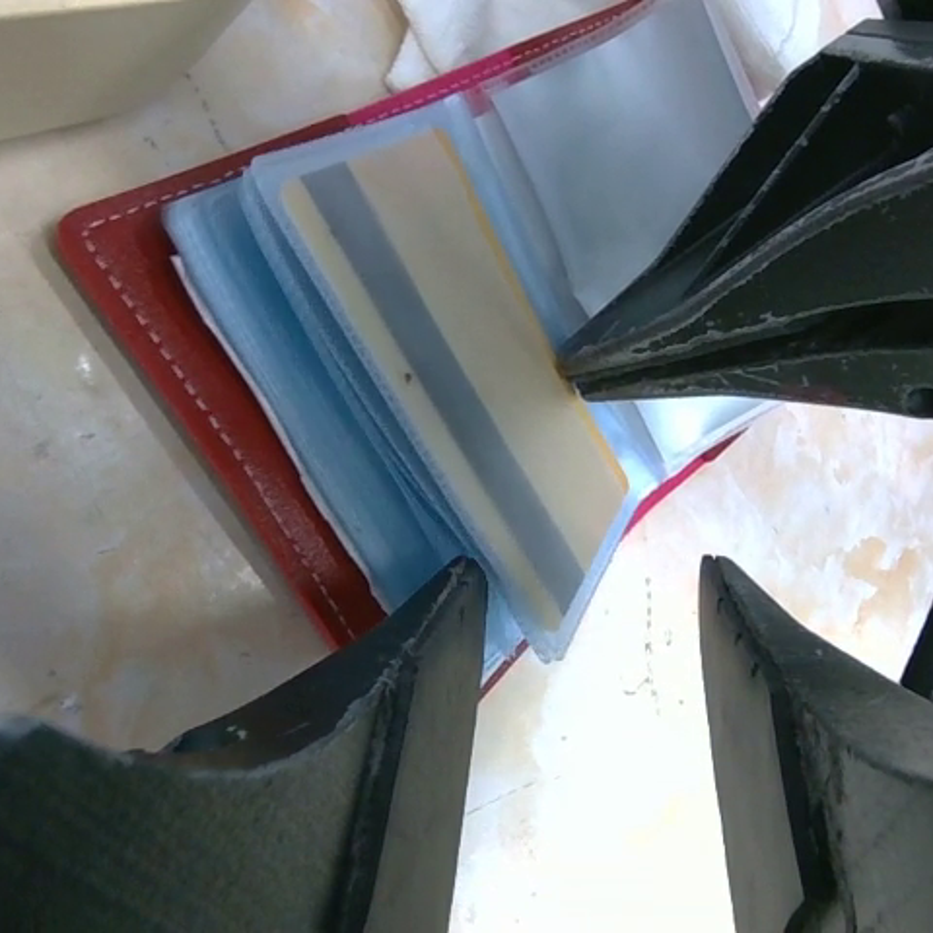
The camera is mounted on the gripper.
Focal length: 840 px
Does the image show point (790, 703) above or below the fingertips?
Below.
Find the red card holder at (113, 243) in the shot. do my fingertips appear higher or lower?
Lower.
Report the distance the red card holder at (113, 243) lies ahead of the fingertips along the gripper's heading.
1.9 centimetres.
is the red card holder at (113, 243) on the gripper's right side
No.
